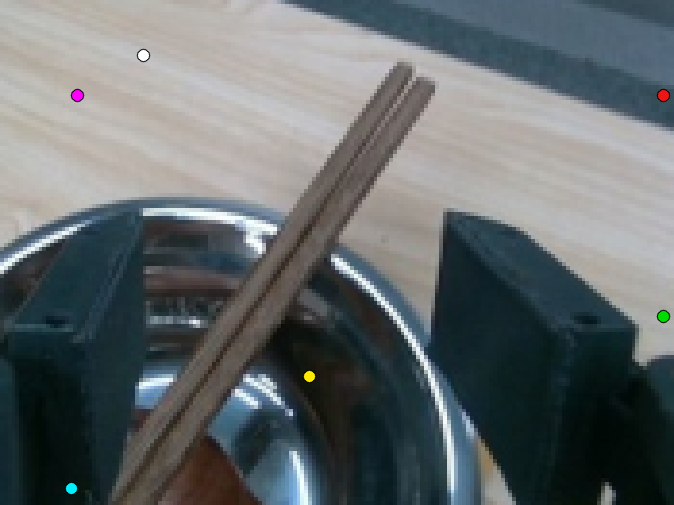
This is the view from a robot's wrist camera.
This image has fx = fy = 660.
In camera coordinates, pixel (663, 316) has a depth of 24.1 cm.
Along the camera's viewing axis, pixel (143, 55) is 29.1 cm out.
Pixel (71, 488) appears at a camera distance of 7.1 cm.
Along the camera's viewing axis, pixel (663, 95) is 128.6 cm out.
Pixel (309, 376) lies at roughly 18.3 cm from the camera.
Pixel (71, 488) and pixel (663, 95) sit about 140.0 cm from each other.
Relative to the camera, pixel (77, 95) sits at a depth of 27.0 cm.
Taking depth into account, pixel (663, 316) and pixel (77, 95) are 24.1 cm apart.
